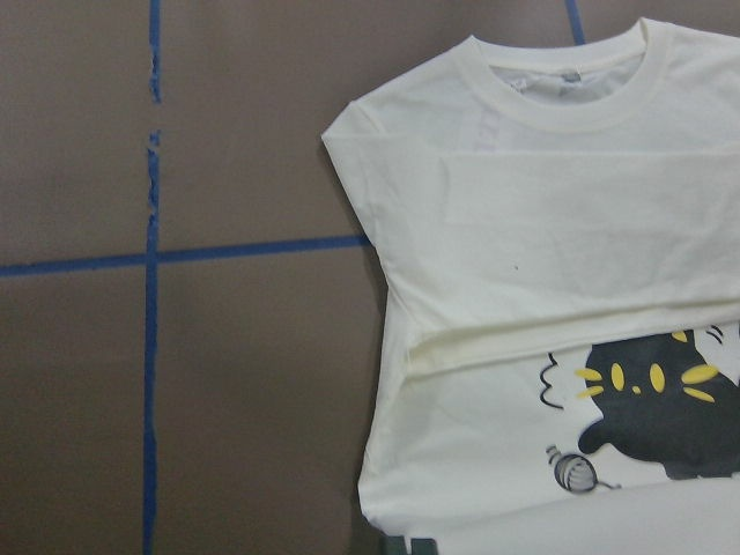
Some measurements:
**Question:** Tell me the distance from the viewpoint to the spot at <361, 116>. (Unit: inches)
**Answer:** 18.9 in

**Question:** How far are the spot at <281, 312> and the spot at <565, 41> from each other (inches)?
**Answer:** 14.4 in

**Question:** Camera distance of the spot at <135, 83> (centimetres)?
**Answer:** 49.3 cm

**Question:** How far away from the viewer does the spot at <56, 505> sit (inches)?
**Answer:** 15.7 in

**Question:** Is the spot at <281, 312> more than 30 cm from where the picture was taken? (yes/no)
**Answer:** Yes

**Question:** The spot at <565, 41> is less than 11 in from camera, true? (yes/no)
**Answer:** No

